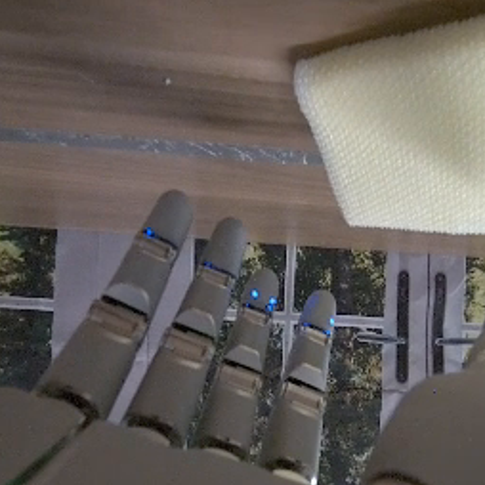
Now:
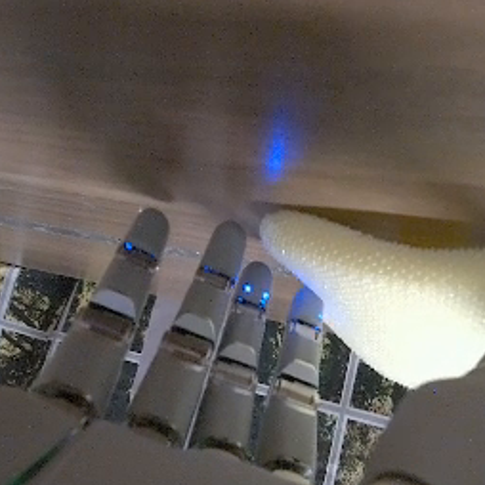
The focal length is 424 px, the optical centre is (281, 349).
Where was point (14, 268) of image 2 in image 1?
out of view
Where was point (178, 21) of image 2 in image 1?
out of view
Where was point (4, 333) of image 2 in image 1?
out of view
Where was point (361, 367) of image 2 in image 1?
[299, 272]
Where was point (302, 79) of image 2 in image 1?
out of view
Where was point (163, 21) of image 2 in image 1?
out of view
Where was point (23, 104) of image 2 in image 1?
out of view
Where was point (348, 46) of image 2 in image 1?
out of view
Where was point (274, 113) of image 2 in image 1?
out of view
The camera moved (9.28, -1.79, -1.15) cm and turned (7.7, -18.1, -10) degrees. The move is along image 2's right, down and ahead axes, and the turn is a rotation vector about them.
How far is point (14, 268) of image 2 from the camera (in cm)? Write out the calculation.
Same point in image 1: out of view, so can't triangulate
Estimated depth ~ 59.8 cm
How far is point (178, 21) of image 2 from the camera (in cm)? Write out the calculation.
Same point in image 1: out of view, so can't triangulate
Estimated depth ~ 7.8 cm
